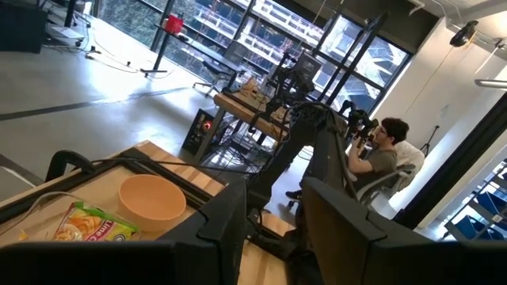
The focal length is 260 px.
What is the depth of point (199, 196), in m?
0.76
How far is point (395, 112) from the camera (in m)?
4.17
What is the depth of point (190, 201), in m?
0.73
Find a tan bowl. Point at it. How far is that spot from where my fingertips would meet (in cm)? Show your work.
Where the fingertips would meet: at (278, 189), depth: about 11.0 cm
Tan bowl: at (152, 198), depth: about 61.7 cm
Forward = object depth - fingertip depth = 61.7 - 11.0 = 50.7 cm
Right of the fingertips: about -25.7 cm
Down from the fingertips: about 11.0 cm
Total distance = sqrt(forward^2 + right^2 + down^2) = sqrt(50.7^2 + (-25.7)^2 + 11.0^2) = 57.9 cm
